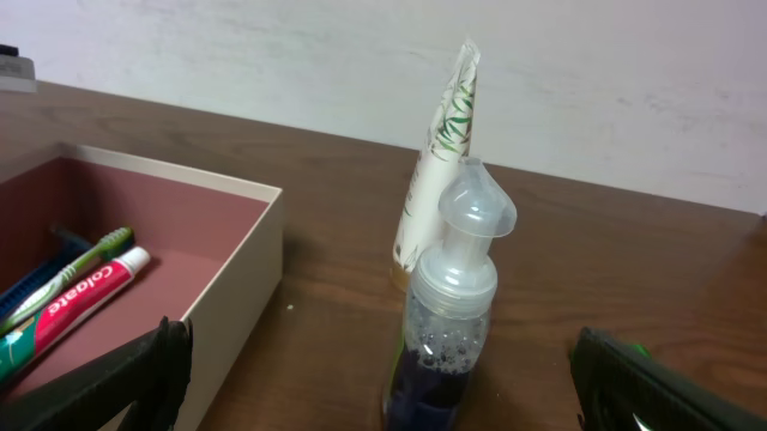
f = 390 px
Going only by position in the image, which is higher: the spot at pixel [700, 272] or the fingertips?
In the image, the spot at pixel [700, 272] appears higher than the fingertips.
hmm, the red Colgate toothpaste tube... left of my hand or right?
From what I can see, left.
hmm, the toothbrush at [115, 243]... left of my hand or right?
From what I can see, left.
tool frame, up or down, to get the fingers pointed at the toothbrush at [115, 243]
You'd move down.
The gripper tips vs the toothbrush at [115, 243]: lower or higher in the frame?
In the frame, the gripper tips appear lower than the toothbrush at [115, 243].
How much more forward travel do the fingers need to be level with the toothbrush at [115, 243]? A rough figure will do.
About 199 millimeters along the axis.
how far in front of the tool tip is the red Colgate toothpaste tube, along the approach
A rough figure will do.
128 millimeters.
